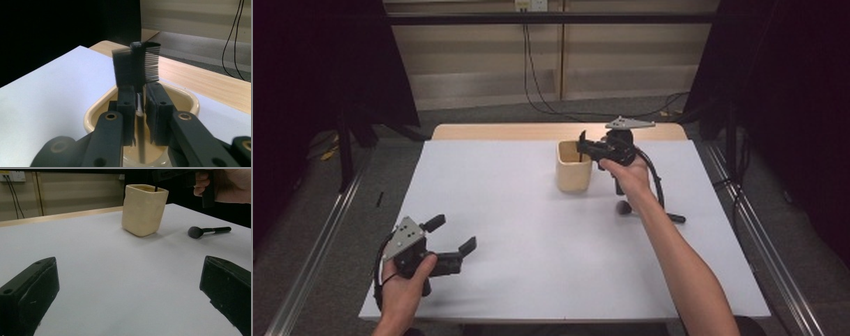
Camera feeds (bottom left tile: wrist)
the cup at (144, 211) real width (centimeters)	9.6
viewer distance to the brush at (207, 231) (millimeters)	411
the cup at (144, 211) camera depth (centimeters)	33.4
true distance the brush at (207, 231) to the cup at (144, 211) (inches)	8.1
